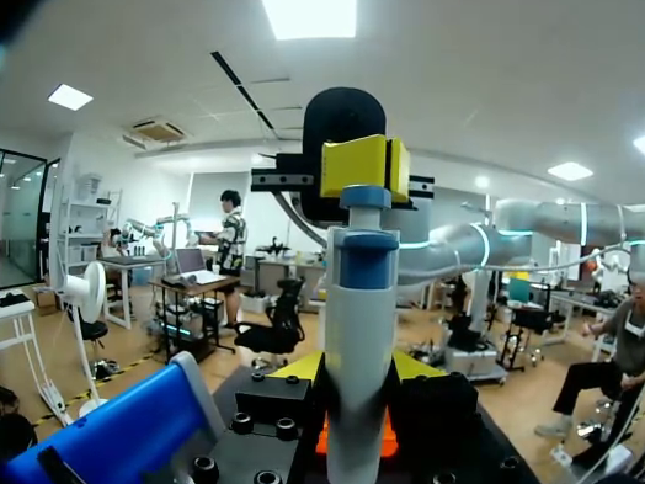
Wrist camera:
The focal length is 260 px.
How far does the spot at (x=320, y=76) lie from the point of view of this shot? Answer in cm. I'd estimate 207.0 centimetres.
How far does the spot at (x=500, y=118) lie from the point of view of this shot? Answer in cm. I'd estimate 210.1 centimetres.
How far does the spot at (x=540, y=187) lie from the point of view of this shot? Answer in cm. I'd estimate 353.7 centimetres.
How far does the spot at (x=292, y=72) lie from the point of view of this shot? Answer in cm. I'd estimate 199.9 centimetres.
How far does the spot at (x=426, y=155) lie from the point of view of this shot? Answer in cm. I'd estimate 355.2 centimetres.
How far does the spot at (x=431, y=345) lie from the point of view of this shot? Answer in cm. I'd estimate 231.2 centimetres.
